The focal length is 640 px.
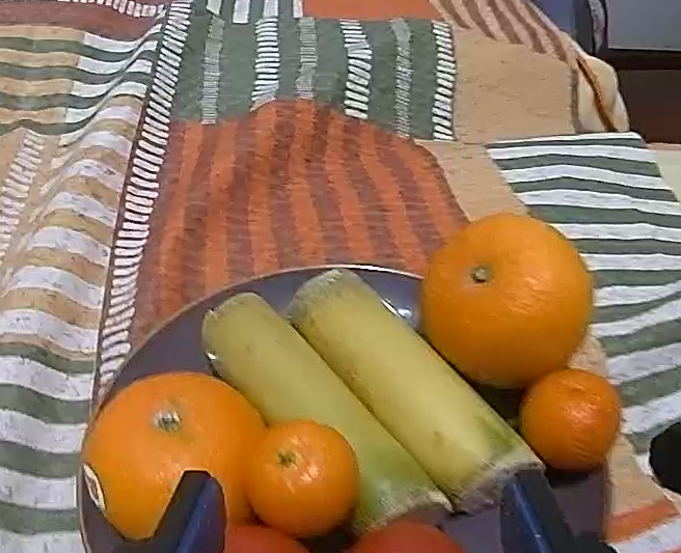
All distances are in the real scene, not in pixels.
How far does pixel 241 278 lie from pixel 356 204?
78 mm

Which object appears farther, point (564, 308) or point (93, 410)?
point (93, 410)

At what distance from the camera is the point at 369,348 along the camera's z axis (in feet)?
0.770

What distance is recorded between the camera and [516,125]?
1.529 ft

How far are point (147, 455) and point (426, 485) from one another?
3.46 inches

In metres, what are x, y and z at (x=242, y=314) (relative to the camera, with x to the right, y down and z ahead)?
(-0.038, 0.014, 0.242)

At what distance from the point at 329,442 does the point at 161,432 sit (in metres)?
0.053

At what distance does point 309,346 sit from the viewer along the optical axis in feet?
0.782

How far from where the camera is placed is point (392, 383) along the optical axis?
224mm

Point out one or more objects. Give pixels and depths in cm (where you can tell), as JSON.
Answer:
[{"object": "bedspread", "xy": [2, 236], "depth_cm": 31.2}, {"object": "dark round plate", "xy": [563, 500]}]

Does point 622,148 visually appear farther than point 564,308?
Yes

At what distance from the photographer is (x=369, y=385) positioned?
22.7 cm

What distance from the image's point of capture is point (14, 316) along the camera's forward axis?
0.820 feet

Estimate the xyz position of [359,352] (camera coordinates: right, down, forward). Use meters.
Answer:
(0.007, 0.028, 0.235)

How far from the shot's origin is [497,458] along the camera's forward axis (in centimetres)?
20.0

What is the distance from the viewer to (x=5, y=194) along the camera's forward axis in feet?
1.083

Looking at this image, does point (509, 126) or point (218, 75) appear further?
point (509, 126)

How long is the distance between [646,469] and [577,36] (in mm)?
1342
